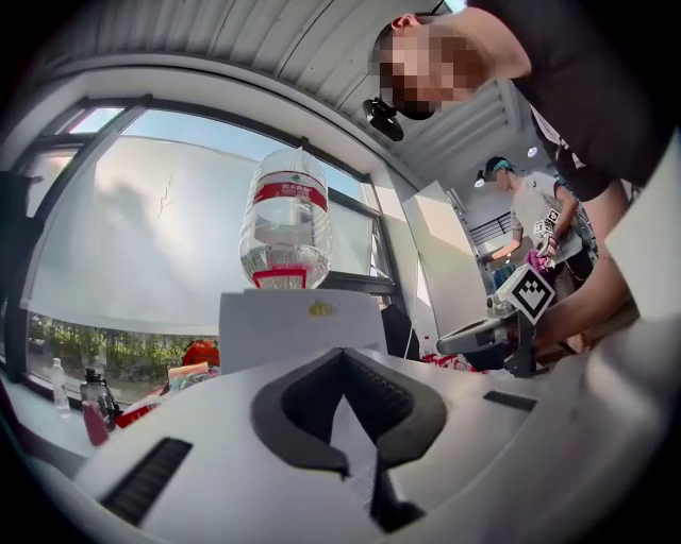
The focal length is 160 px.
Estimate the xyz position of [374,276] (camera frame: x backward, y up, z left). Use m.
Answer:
(-1.251, -0.049, -0.268)

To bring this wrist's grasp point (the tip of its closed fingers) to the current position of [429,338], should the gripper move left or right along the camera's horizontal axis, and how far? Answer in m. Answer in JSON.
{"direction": "right", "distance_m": 0.632}

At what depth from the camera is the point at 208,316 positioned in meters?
0.587

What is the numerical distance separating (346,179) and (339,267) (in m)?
1.214

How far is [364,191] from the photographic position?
73.03 inches

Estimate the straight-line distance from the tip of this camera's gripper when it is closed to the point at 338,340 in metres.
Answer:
0.142

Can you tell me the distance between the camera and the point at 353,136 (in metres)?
1.464

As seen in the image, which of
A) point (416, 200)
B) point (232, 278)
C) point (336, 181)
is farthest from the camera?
point (336, 181)

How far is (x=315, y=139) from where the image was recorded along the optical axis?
4.540ft

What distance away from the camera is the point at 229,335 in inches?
6.07

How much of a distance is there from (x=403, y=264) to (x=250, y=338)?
4.675ft

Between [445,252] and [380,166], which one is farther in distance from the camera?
[380,166]

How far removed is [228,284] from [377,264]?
4.225 feet

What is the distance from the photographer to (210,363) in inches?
15.72

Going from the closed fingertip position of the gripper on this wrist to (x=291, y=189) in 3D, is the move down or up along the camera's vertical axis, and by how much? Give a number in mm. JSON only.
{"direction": "up", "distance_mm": 244}

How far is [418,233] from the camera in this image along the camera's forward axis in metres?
1.321

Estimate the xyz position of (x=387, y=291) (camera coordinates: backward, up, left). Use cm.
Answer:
(-131.8, -17.8, -40.3)

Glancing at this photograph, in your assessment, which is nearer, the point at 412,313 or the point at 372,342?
the point at 372,342

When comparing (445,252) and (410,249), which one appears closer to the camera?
(445,252)

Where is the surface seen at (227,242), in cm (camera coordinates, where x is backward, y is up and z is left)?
(-73.8, 14.7, 59.3)

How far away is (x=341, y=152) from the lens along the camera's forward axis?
156.7 cm

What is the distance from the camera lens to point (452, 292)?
104.5 cm

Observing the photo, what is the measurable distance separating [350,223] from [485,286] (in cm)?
119.3

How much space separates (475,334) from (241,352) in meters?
0.307

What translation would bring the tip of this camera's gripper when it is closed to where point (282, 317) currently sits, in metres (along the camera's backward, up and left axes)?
(-0.089, -0.008, 0.083)

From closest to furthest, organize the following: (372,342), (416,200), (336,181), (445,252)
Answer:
1. (372,342)
2. (445,252)
3. (416,200)
4. (336,181)

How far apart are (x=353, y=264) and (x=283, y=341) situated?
1.076 meters
